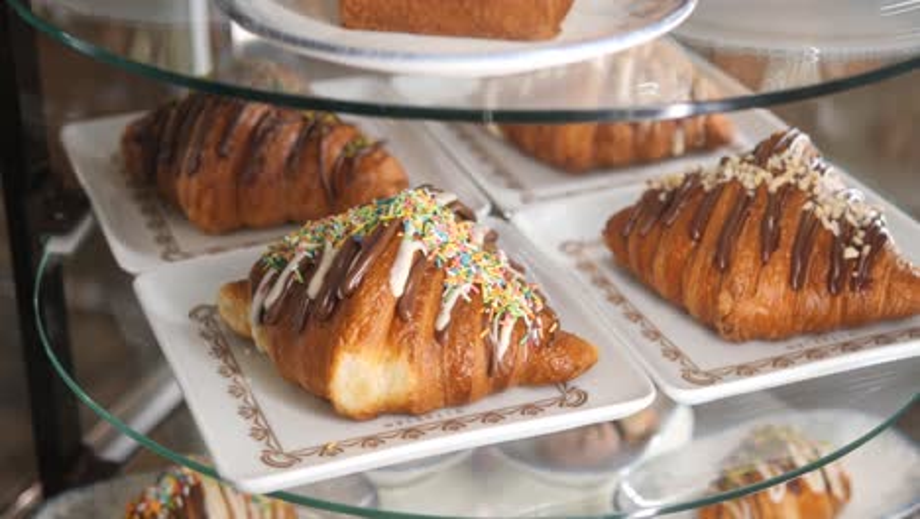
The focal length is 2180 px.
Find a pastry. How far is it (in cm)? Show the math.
Pixel: (400, 309)
Opposite edges: (223, 289), (596, 352)
Size in pixels = √((596 − 223)² + (352 − 289)²) = 378 px
True size ≈ 15.5 cm
Distance from the camera = focal length × true size ÷ size in pixels = 2180 × 15.5 ÷ 378 = 89.4 cm
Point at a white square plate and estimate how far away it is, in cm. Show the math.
Pixel: (309, 427)
Opposite edges: (179, 380), (651, 396)
Size in pixels = √((651 − 179)² + (396 − 380)²) = 472 px
True size ≈ 19.5 cm
Distance from the camera = focal length × true size ÷ size in pixels = 2180 × 19.5 ÷ 472 = 90.1 cm
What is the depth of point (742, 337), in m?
0.952
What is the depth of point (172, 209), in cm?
106.1
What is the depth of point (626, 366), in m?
0.925
